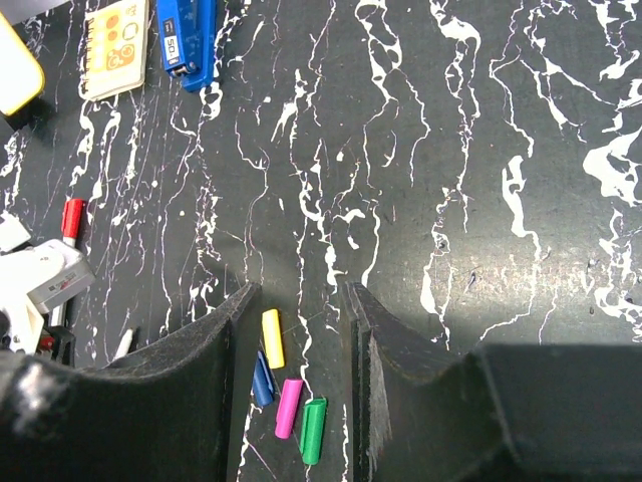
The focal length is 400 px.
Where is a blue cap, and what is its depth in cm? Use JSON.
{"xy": [262, 382], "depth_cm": 29.0}
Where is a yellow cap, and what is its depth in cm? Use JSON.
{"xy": [271, 316], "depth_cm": 29.4}
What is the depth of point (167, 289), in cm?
34.9
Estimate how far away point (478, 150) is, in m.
0.261
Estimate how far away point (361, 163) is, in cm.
29.4
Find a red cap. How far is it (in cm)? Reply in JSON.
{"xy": [72, 213], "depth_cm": 40.1}
